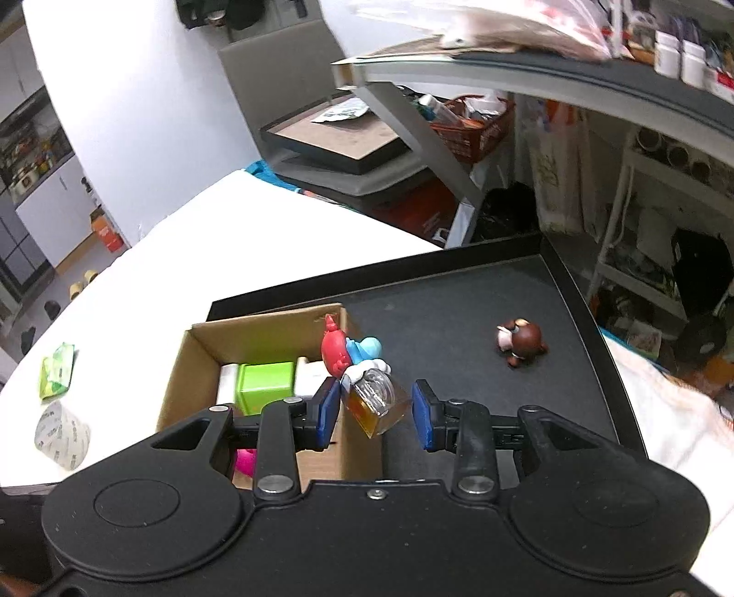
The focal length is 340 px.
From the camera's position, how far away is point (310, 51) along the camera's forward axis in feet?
2.724

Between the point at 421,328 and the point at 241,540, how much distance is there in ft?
1.040

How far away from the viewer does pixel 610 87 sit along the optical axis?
0.184 metres

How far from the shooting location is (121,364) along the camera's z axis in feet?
1.345

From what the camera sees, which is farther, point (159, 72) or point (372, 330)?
point (159, 72)

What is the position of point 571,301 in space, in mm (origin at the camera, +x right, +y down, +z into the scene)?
(201, -2, 313)

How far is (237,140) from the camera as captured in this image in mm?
1560

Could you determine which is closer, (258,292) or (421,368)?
(421,368)

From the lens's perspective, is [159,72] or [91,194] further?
[91,194]

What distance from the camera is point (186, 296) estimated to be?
47.8 centimetres

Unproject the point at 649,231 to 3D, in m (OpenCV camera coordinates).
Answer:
(0.581, -0.151, 0.547)

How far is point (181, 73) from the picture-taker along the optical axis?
1172 millimetres

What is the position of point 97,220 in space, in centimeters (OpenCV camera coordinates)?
(-183.4, -53.6, 163.3)

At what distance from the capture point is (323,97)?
2.804 ft

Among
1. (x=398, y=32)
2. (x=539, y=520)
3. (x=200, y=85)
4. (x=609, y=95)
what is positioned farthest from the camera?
(x=200, y=85)

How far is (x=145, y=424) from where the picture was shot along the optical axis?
33.0cm

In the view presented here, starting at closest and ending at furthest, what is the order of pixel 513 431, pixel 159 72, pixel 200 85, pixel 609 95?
pixel 513 431 → pixel 609 95 → pixel 159 72 → pixel 200 85

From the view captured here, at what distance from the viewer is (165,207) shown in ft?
4.740

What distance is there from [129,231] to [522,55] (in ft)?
5.853

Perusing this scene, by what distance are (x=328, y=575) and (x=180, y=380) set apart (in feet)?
0.905

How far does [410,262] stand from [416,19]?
0.298m

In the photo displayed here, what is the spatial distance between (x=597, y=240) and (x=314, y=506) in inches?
27.31

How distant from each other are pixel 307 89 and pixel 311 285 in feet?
2.584
